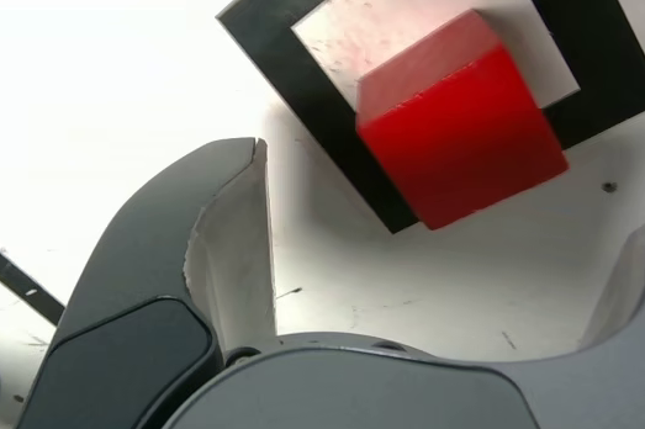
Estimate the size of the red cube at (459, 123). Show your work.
Real span ≈ 3.9 cm
Endpoints: (384, 169), (525, 85)
Apparent span = √((525 - 384)² + (169 - 85)²) = 164 px
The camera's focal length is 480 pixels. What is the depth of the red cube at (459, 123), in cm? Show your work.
Distance = focal length · real span / apparent span = 480 · 3.9 / 164 = 11.4 cm
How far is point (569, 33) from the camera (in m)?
0.143
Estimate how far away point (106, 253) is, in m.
0.085
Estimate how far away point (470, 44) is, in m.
0.123
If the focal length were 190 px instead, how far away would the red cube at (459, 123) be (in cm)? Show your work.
Distance = focal length · real span / apparent span = 190 · 3.9 / 164 = 4.5 cm
